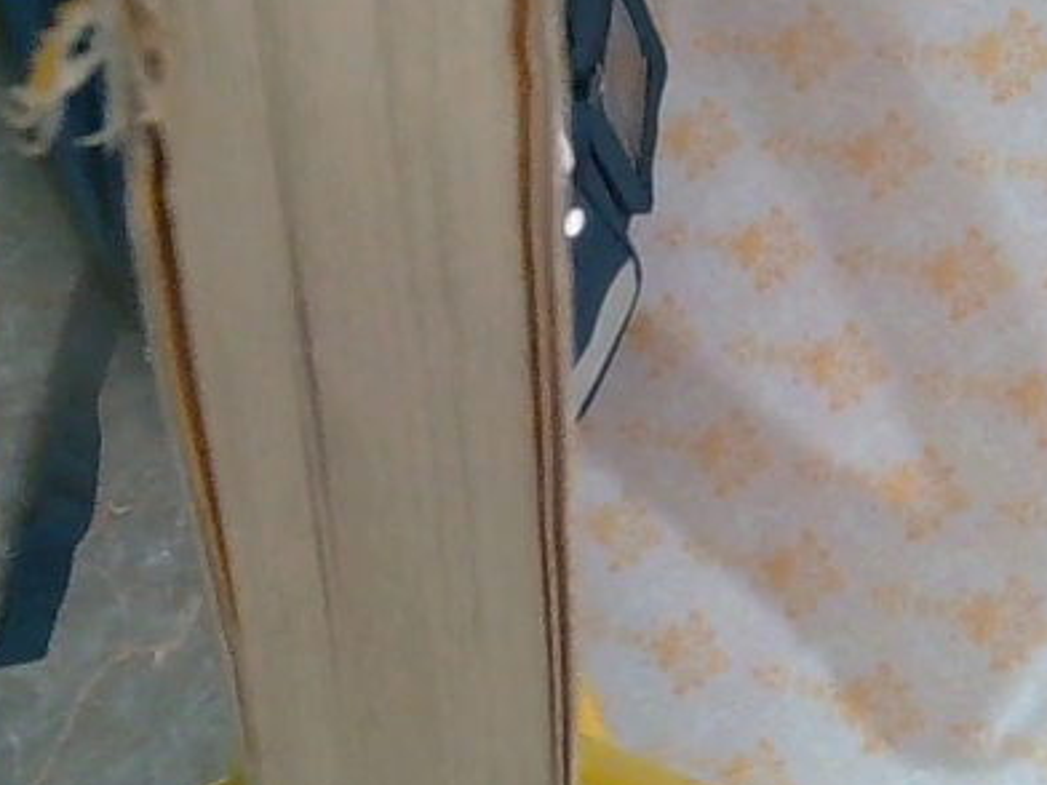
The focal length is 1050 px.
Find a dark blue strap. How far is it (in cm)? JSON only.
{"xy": [54, 516], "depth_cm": 37.6}
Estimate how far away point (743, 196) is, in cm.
72.5
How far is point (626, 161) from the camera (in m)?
0.560
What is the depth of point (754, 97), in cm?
72.7
